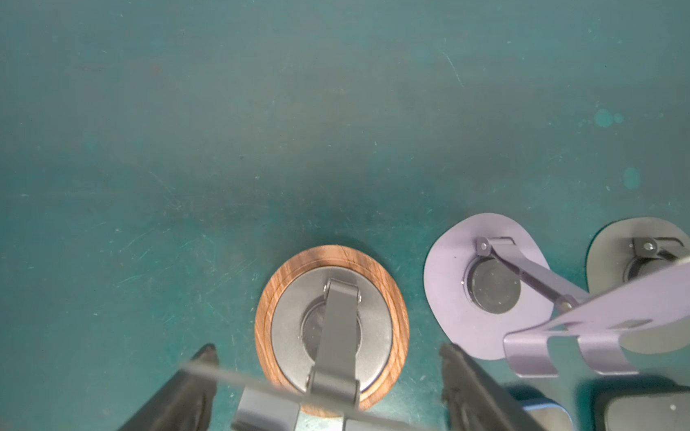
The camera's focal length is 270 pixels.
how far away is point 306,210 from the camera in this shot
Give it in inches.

About 7.1 in from the camera.

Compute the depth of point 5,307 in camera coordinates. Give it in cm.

Roughly 15.8 cm from the viewpoint.

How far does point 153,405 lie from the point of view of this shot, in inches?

It's about 2.6 in away.

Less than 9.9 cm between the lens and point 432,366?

no

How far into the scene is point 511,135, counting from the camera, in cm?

Roughly 19.7 cm.

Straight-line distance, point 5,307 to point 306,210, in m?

I'd say 0.193 m.

